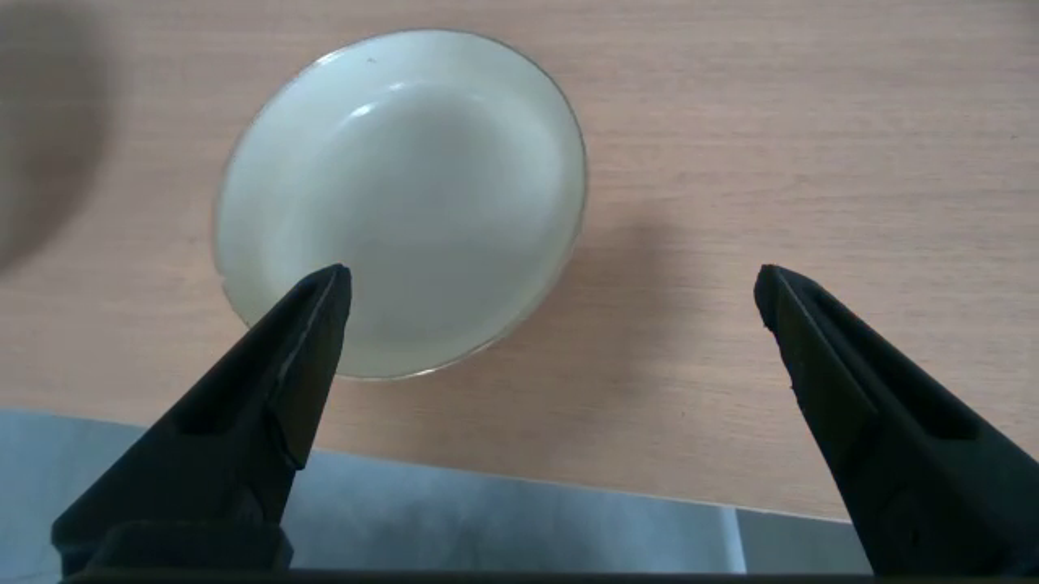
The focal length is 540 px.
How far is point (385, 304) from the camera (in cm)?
20.0
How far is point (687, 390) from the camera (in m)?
0.18
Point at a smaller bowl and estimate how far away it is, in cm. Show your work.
Location: (406, 177)
Endpoints: (255, 119), (554, 279)
Size in pixels = sqrt((554 - 255)**2 + (279 - 119)**2) = 339 px
Physical size ~ 12.8 cm
Depth = focal length * physical size / size in pixels = 540 * 12.8 / 339 = 20.4 cm
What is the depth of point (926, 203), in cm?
19.2
